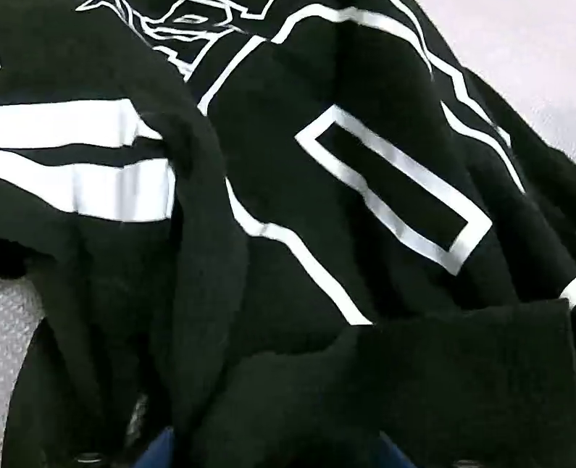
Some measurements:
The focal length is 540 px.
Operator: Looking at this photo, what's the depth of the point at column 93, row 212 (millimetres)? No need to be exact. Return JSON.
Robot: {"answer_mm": 163}
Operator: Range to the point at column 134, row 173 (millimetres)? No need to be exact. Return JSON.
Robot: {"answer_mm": 167}
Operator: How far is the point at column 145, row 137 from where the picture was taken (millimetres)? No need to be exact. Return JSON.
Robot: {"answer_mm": 171}
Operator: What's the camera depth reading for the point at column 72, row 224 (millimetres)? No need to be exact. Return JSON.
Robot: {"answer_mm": 162}
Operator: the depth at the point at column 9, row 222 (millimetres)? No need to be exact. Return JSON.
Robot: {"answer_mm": 156}
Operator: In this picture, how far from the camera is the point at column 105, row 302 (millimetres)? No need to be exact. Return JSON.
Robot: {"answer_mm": 158}
